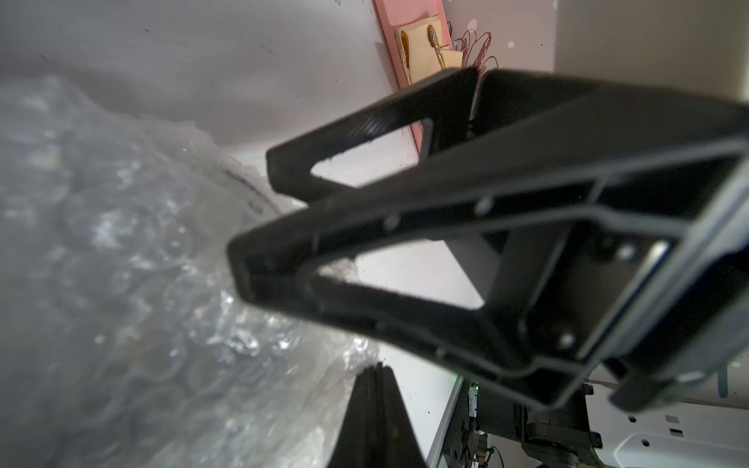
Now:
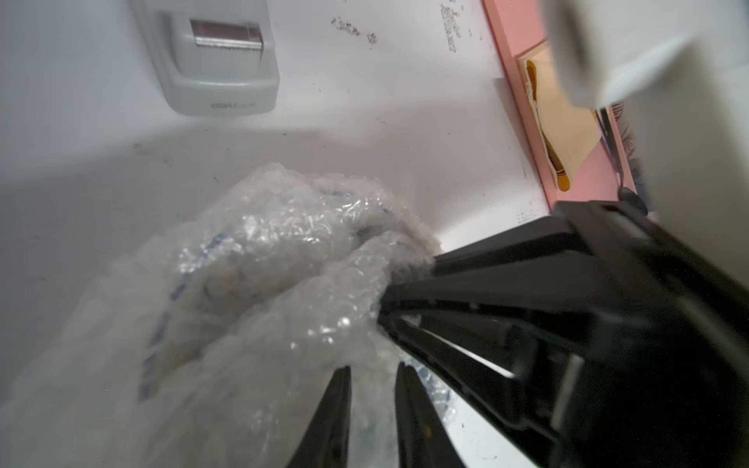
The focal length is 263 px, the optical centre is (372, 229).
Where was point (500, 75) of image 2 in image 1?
[380, 40]
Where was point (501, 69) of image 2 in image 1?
[380, 35]
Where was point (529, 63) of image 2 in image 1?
[403, 34]
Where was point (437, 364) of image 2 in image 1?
moved
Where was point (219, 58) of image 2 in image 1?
out of view
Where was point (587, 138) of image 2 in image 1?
hidden
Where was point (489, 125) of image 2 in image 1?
[372, 82]
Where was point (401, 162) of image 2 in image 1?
[291, 95]
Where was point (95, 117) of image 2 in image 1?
out of view
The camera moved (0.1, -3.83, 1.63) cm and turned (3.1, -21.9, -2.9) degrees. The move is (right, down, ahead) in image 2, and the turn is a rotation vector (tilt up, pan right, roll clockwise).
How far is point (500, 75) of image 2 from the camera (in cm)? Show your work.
Match in image 1: (380, 40)
Lens distortion: small, but non-square pixels can throw off triangulation
Depth by eye ≈ 29.4 cm
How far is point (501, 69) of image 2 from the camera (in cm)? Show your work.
Match in image 1: (380, 35)
Lens distortion: small, but non-square pixels can throw off triangulation
Depth by eye ≈ 29.6 cm
